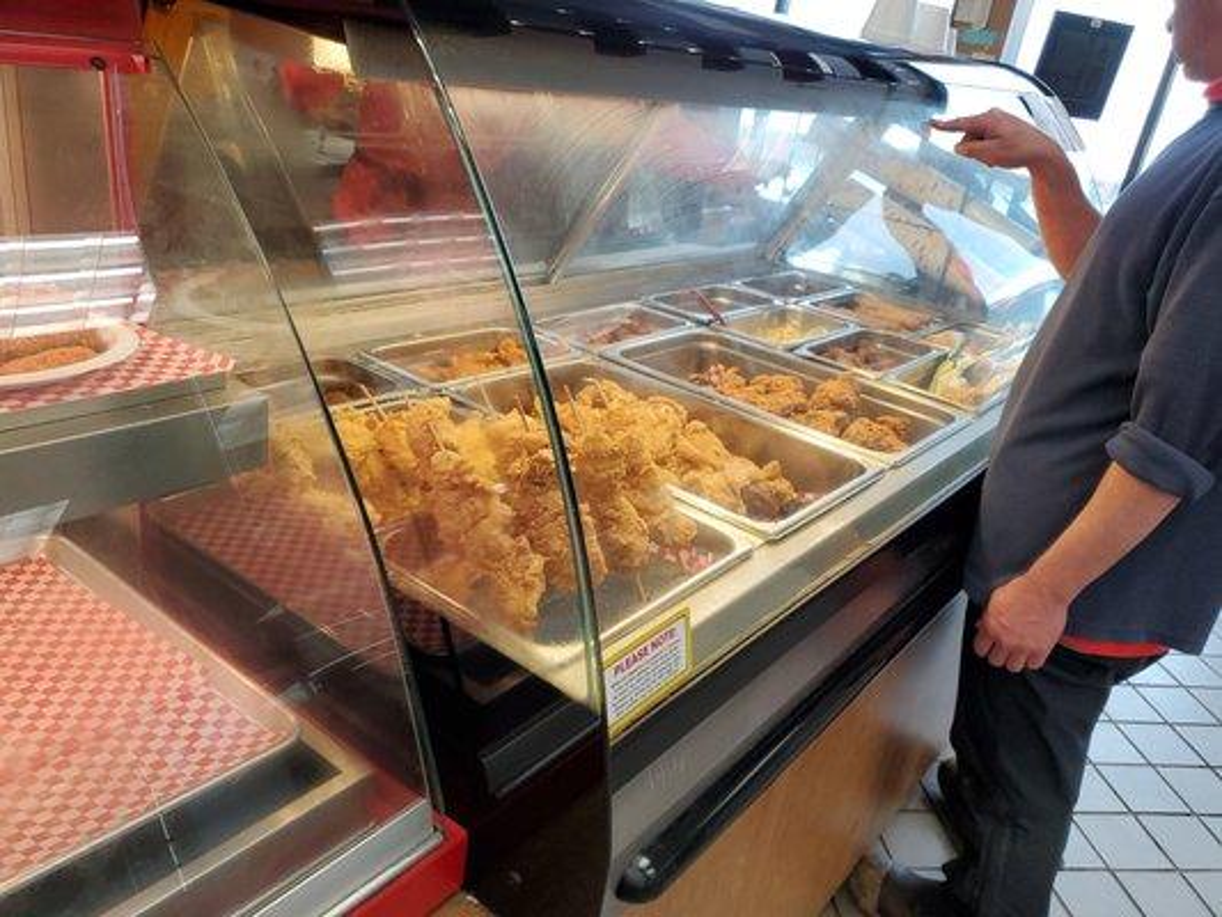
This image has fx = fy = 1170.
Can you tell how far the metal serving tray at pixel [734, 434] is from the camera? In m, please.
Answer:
approximately 1.369 m
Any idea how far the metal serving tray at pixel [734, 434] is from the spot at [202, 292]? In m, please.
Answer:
approximately 0.672 m
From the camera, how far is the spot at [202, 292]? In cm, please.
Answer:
approximately 88.1 cm
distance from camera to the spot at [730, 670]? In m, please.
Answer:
approximately 1.002 m
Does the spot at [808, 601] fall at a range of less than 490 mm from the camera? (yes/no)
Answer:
no
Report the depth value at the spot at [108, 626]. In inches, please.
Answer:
approximately 34.2 in
